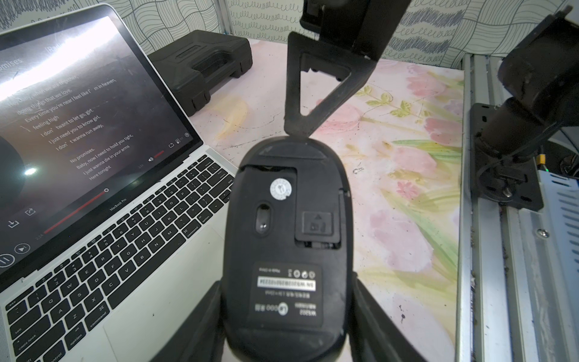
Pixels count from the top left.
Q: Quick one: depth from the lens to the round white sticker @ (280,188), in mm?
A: The camera is 94 mm from the round white sticker @ (280,188).
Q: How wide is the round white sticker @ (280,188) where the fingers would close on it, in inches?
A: Somewhere near 0.4 in.
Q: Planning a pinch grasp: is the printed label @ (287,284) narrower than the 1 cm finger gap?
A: no
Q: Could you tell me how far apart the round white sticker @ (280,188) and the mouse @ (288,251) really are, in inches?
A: I get 1.0 in.
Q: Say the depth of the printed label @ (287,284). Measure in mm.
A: 80 mm from the camera.
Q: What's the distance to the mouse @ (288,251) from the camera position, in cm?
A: The camera is 8.4 cm from the mouse @ (288,251).
